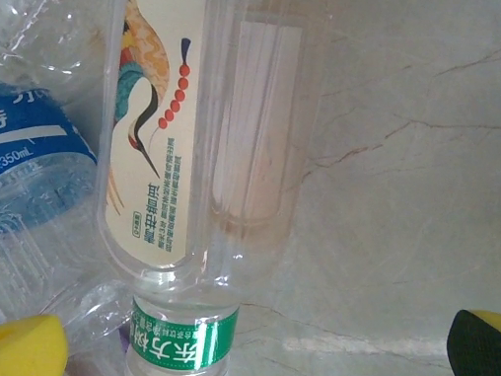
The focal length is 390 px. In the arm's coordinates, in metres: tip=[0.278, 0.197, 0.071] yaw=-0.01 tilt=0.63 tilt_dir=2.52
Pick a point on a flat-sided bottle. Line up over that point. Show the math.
Flat-sided bottle: pixel (162, 126)
Spot straight below the gripper: (339, 263)
Gap right in the picture ≈ -0.028 m
Gap up in the picture ≈ 0.050 m
Picture right, in the arm's axes = (cos(yaw), sin(yaw)) = (cos(-0.01), sin(-0.01)) = (1.000, -0.010)
Picture up, in the arm's axes = (-sin(yaw), cos(yaw)) = (0.010, 1.000)
Move = gap right × picture right + gap up × picture up = -0.028 × (1.000, -0.010) + 0.050 × (0.010, 1.000) = (-0.028, 0.050) m
Goal = tip + move = (0.278, 0.197) + (-0.028, 0.050) = (0.250, 0.247) m
Distance to move = √((-0.028)² + 0.050²) = 0.057 m
Lined up before the move (within 0.02 m)? 0.057 ≥ 0.02, so no
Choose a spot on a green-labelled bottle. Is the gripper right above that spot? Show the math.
Green-labelled bottle: pixel (182, 341)
Spot straight below the gripper: (339, 263)
Gap right in the picture ≈ -0.040 m
Gap up in the picture ≈ -0.021 m
Picture right, in the arm's axes = (cos(yaw), sin(yaw)) = (cos(-0.01), sin(-0.01)) = (1.000, -0.010)
Picture up, in the arm's axes = (-sin(yaw), cos(yaw)) = (0.010, 1.000)
Move = gap right × picture right + gap up × picture up = -0.040 × (1.000, -0.010) + (-0.021) × (0.010, 1.000) = (-0.040, -0.021) m
Goal = tip + move = (0.278, 0.197) + (-0.040, -0.021) = (0.238, 0.176) m
Distance to move = √((-0.040)² + (-0.021)²) = 0.045 m
Lined up (within 0.02 m)? 0.045 ≥ 0.02, so no
